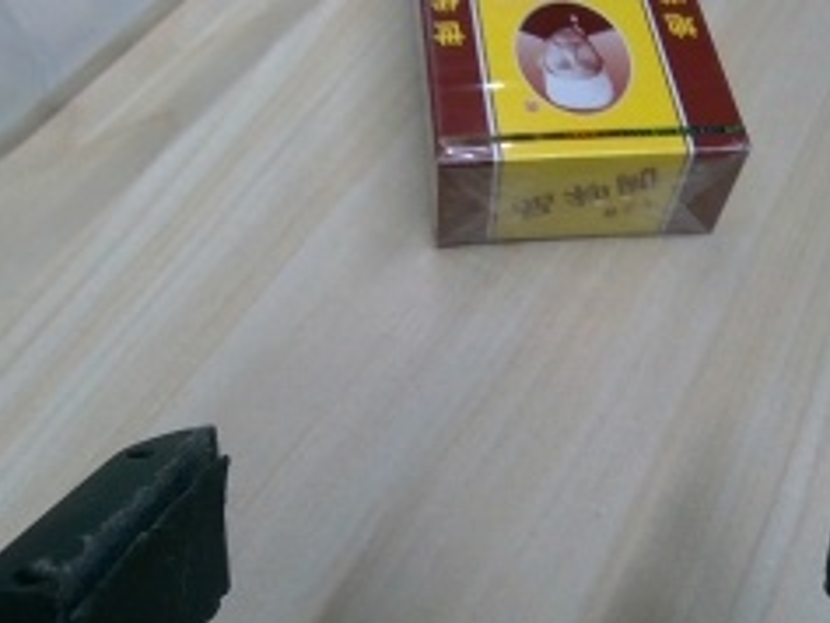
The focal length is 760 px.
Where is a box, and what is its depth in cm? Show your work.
Position in the image: (590, 131)
Edge pixels: (433, 123), (737, 109)
Apparent span = sqrt((737 - 433)^2 + (123 - 109)^2) = 304 px
Physical span: about 5.8 cm
Distance from the camera = focal length * physical span / apparent span = 760 * 5.8 / 304 = 14.5 cm
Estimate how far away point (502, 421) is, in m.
0.141
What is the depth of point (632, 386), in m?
0.145
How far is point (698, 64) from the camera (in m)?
0.148
